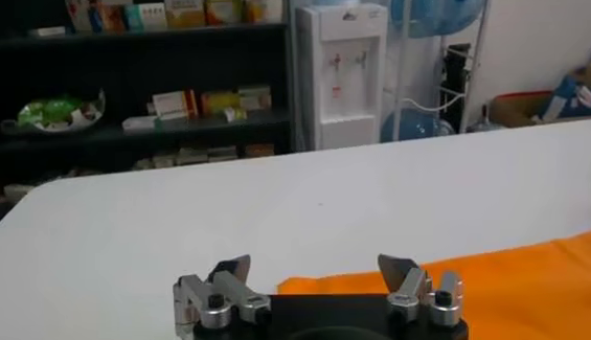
1. Tell me the distance from the camera to the surface at (x=438, y=51). In m, please.
~1.78 meters
2. I need to know: is the surface at (x=229, y=104) nearer the camera than the surface at (x=409, y=144) is?
no
3. What distance separates the surface at (x=409, y=144) from the surface at (x=229, y=104)? In m, please.
~1.27 meters
